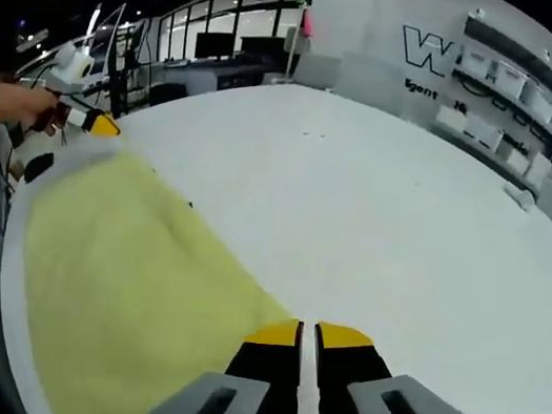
(1) Distance from camera: which is greater, the spot at pixel column 479, row 235 or the spot at pixel column 420, row 183?
Solution: the spot at pixel column 420, row 183
(2) Distance from camera: which is greater, the spot at pixel column 336, row 190 or the spot at pixel column 328, row 45?
Solution: the spot at pixel column 328, row 45
(3) Distance from camera: which is greater, the spot at pixel column 339, row 169 or the spot at pixel column 408, row 235?
Solution: the spot at pixel column 339, row 169
(4) what depth is the spot at pixel column 156, row 123 at
Solution: 43.3 centimeters
(5) How distant is the spot at pixel column 408, row 235 from the spot at pixel column 420, row 183?
Solution: 16.5 centimeters
(6) What distance separates the spot at pixel column 339, row 169 from the spot at pixel column 336, row 190?
Solution: 5.9 centimeters
